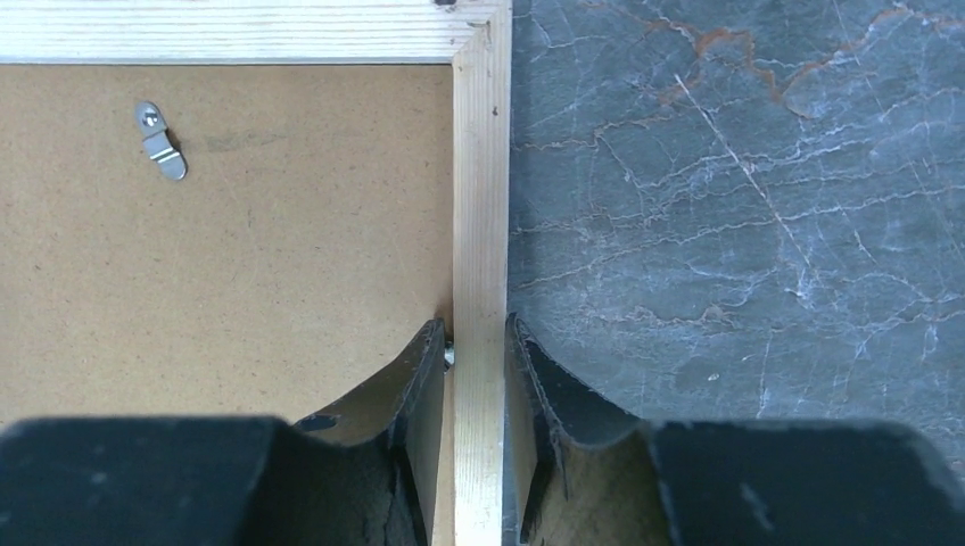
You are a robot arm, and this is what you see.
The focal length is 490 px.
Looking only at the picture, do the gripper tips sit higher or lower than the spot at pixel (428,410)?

Higher

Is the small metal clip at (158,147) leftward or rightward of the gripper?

Left

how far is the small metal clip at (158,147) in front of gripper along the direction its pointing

Roughly 1.6in

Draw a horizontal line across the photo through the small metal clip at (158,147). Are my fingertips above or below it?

Below

